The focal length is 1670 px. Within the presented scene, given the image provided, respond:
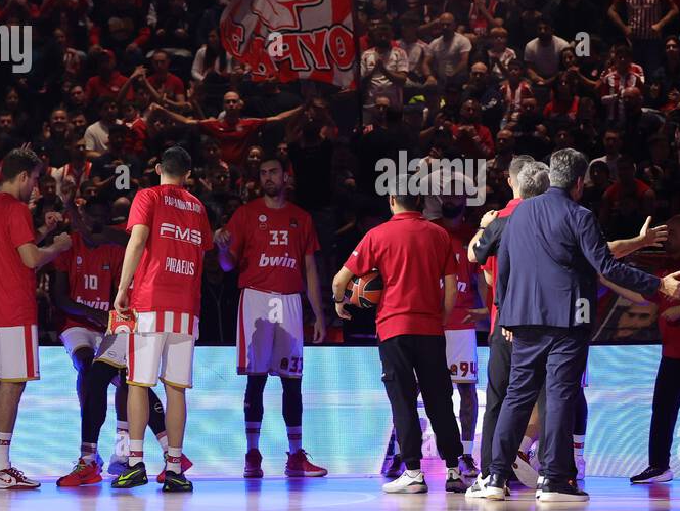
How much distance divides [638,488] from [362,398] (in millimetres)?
2249

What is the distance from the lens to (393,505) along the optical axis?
887 centimetres

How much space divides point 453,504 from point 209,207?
7.10 m

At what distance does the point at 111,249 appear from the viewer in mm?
11185

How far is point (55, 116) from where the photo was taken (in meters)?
16.5

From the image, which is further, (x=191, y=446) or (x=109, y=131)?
(x=109, y=131)

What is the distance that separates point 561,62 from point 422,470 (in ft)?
19.6

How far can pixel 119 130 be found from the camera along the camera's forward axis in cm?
1631

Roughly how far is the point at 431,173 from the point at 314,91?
121 inches

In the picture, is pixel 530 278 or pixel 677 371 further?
pixel 677 371

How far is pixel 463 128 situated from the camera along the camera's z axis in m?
15.5

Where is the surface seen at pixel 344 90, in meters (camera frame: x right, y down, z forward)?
(0.04, -1.67, 16.95)

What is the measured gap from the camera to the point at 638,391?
464 inches

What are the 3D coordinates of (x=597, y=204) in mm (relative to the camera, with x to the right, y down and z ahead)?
(2279, -452, 14713)

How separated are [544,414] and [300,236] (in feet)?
8.04

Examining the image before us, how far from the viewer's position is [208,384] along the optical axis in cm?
1181

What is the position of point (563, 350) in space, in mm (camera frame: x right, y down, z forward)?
(1195, 508, 8896)

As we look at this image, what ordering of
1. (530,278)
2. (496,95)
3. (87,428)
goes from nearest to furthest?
(530,278), (87,428), (496,95)

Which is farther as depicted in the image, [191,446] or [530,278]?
[191,446]

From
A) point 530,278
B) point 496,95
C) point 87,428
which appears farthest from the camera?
point 496,95

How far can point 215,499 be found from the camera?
9.30 m

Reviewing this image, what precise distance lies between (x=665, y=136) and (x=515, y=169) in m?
5.53

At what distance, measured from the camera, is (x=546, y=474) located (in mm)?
9061
